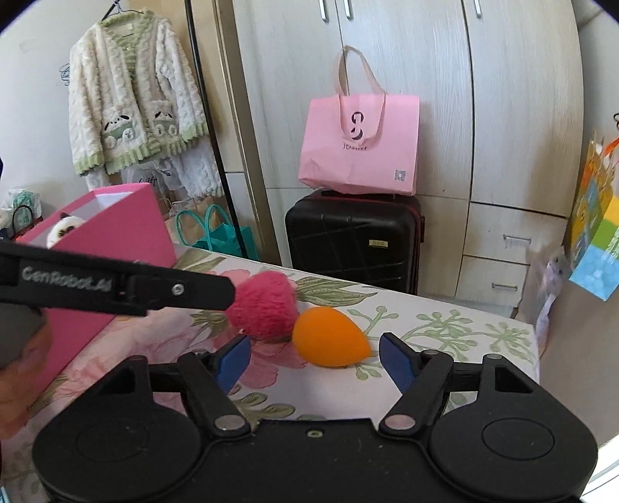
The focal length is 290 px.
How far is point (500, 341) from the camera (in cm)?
19.1
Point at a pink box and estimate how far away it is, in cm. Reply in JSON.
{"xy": [125, 226], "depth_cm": 26.2}
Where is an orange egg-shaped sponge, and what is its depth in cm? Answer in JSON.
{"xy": [325, 337], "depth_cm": 18.2}
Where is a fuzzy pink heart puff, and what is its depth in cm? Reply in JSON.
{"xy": [263, 310], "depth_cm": 20.7}
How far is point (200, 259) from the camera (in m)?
0.341
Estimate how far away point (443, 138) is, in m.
0.671
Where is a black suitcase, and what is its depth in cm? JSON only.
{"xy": [368, 240], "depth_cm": 69.5}
